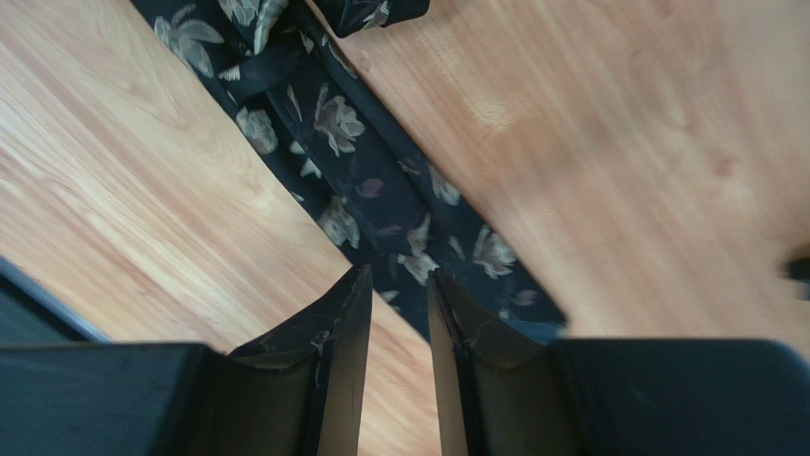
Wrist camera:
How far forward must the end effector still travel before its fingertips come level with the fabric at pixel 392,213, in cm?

6.2 cm from the fingertips.

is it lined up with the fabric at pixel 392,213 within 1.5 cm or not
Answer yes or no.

no

